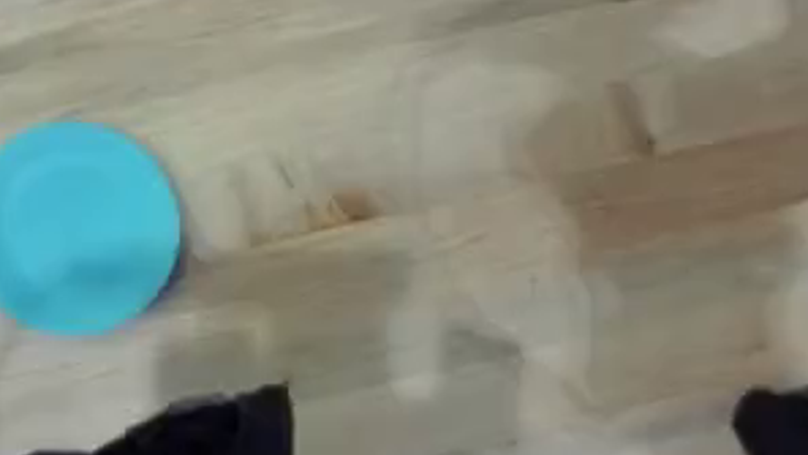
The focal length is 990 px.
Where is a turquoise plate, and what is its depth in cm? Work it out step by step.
Pixel: (74, 227)
Edge pixels: (73, 121), (73, 333)
Apparent size = 333 - 121 = 212 px
Real size ≈ 11.5 cm
Distance from the camera = focal length * real size / apparent size = 990 * 11.5 / 212 = 53.7 cm
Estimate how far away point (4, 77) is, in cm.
54.1
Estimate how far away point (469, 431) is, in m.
0.56
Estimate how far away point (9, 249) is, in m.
0.54
